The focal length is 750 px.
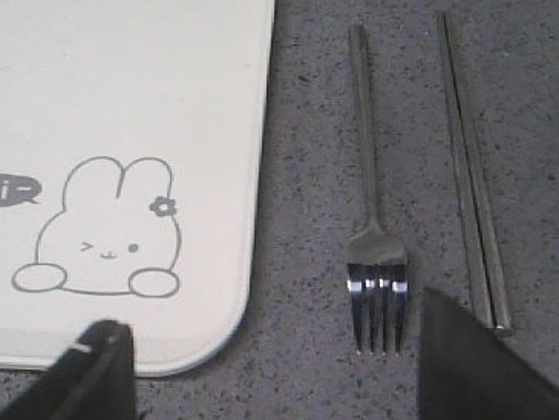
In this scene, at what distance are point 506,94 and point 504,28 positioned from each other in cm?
4.8

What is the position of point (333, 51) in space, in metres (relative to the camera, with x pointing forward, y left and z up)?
(0.384, -0.028, 0.082)

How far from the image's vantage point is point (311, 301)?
0.996 ft

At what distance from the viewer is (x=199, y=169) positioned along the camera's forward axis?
1.109ft

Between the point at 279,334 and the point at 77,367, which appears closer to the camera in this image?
the point at 77,367

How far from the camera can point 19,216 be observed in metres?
0.324

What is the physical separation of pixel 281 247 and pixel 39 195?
10.9cm

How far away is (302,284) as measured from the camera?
30.7 cm

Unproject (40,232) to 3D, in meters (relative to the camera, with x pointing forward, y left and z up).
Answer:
(0.319, 0.101, -0.009)

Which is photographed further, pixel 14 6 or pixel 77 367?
pixel 14 6

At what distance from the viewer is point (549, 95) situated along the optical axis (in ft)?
1.202

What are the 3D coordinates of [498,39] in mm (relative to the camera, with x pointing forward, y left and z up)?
(389, -113, 89)

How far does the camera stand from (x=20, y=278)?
0.307 m

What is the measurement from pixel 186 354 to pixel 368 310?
0.238ft

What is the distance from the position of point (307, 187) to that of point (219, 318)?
0.074 m

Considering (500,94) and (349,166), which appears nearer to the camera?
(349,166)

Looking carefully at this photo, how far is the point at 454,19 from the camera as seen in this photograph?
1.308ft

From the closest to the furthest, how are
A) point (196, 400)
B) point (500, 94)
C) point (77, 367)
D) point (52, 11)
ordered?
point (77, 367), point (196, 400), point (500, 94), point (52, 11)

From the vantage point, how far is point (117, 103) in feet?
1.186

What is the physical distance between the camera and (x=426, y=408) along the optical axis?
115 mm

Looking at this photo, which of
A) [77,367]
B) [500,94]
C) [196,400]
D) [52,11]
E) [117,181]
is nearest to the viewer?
[77,367]

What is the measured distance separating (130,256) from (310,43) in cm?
15.1

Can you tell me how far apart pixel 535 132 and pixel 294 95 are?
11.4 centimetres
